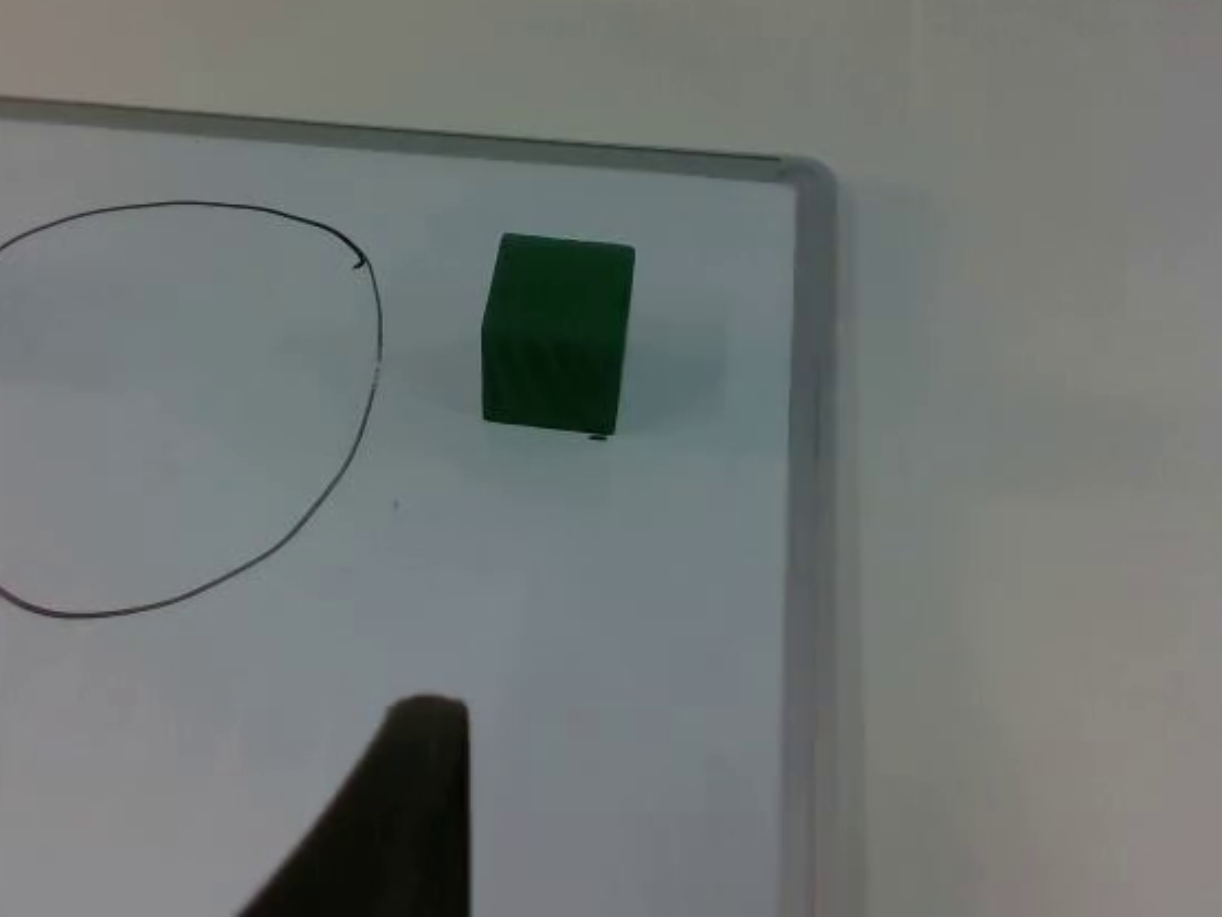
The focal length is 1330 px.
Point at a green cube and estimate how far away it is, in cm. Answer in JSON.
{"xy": [559, 330], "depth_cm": 45.1}
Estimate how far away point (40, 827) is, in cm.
39.1
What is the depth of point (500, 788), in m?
0.40
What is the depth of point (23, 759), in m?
0.41
